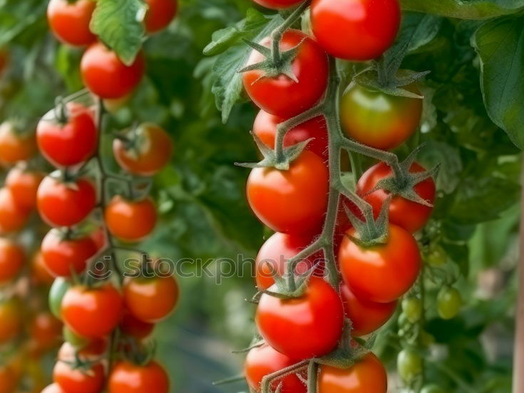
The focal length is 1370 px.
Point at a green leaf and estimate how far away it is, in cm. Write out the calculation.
Position in the image: (234, 56)
Endpoints: (216, 104), (254, 11)
Size in pixels = sqrt((254 - 216)^2 + (104 - 11)^2) = 100 px
True size ≈ 4.3 cm
Depth = focal length * true size / size in pixels = 1370 * 4.3 / 100 = 58.9 cm
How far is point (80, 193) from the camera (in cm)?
71.1
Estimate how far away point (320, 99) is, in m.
0.549
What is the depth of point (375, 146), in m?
0.546
